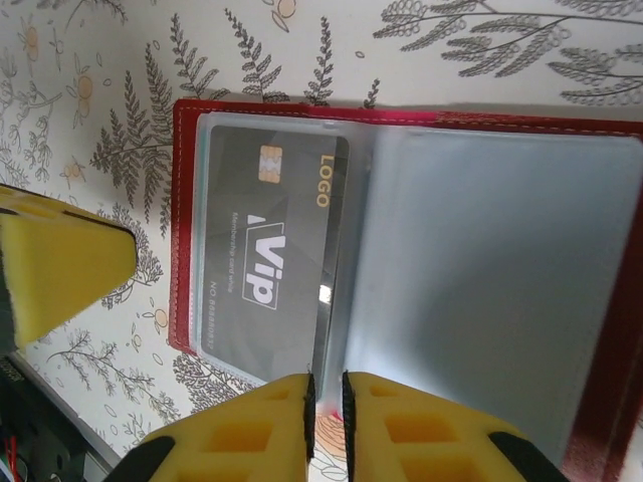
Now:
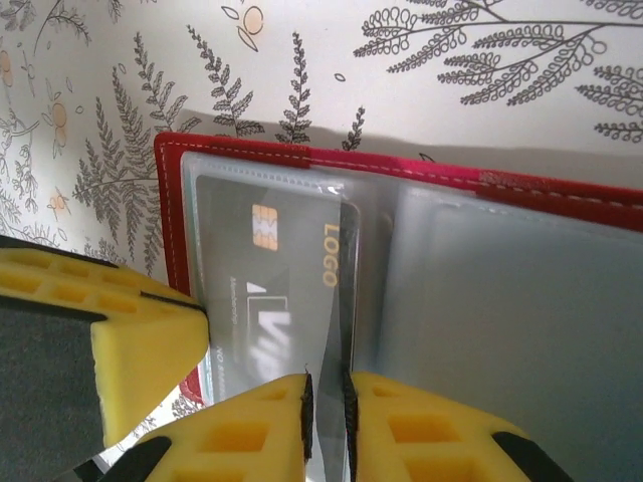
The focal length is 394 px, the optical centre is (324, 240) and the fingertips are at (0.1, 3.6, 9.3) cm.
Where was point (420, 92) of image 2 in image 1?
[427, 67]
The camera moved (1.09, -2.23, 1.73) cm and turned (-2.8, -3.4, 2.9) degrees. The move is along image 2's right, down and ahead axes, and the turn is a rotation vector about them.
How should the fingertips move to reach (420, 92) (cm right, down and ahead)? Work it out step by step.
Match in image 1: (427, 67)
Lens distortion: small
Corrected for the turn = (427, 67) rotated by (2.8, 3.4, -2.9) degrees = (445, 34)
Shift in y = 34 − 92 = -58 px
Pixels from centre = 34 − 240 = -206 px
Depth = (focal length × move down − pixels from centre × move ahead) ÷ shift = (394 × (-2.23) − (-206) × 1.73) ÷ (-58) = (-878.62 − (-356.38)) ÷ (-58) = -522.24 ÷ (-58) = 9.0 cm
Right of the camera = (x − centre x) × depth ÷ focal length = (420 − 324) × 9.0 ÷ 394 = 2.2 cm
Down from the camera = (y − centre y) × depth ÷ focal length = (92 − 240) × 9.0 ÷ 394 = -3.4 cm
From the fingertips = (right, down, depth) − fingertips = (2.2, -3.4, 9.0) − (0.1, 3.6, 9.3) = (2.1, -7.0, -0.3) cm
Would closing now pinch that exact spot? no
